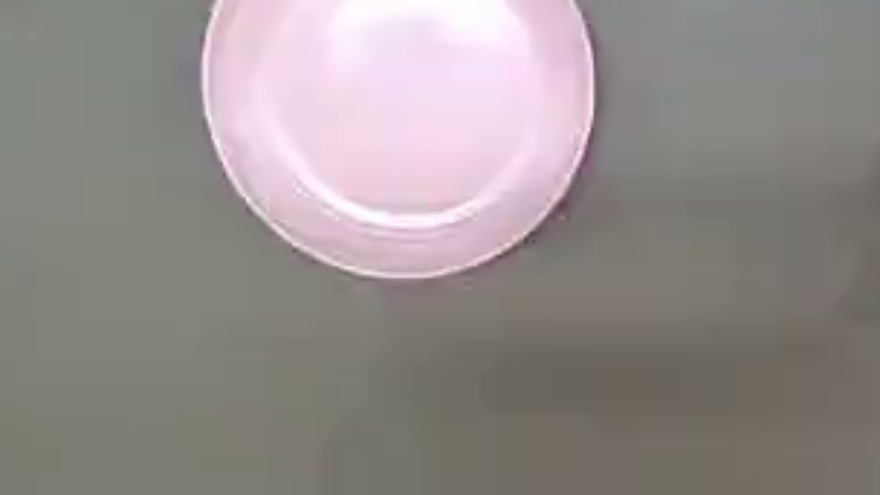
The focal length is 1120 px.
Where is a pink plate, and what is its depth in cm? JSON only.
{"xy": [398, 59], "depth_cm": 58.6}
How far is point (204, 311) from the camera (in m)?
0.62
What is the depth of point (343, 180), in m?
0.60
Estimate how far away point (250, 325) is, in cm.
61.8
